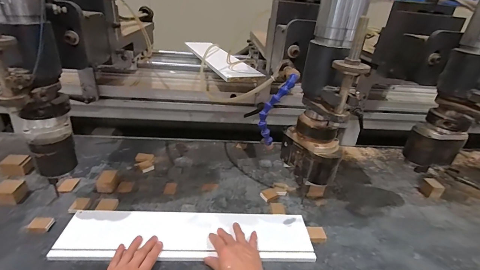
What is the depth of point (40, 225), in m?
0.546
